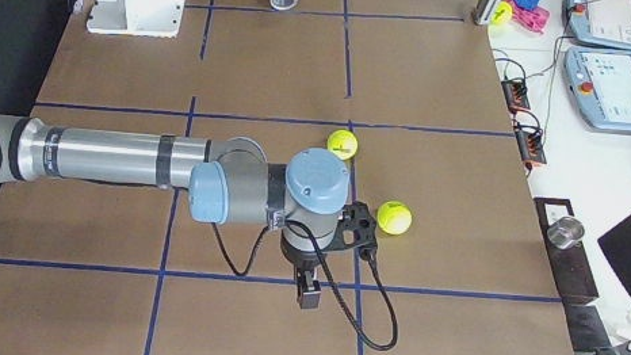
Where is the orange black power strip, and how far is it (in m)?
(515, 91), 1.383 m
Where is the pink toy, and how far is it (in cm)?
(535, 19), 156.8 cm
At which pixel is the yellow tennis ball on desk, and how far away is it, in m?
(504, 11), 1.546 m
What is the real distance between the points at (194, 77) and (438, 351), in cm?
84.4
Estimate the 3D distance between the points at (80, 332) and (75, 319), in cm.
3.0
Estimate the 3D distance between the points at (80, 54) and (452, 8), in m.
1.077
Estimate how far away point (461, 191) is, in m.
1.127
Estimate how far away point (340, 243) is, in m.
0.700
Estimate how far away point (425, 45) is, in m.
1.398
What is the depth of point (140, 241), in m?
1.060
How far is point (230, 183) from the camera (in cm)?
59.9
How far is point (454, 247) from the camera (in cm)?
105.4
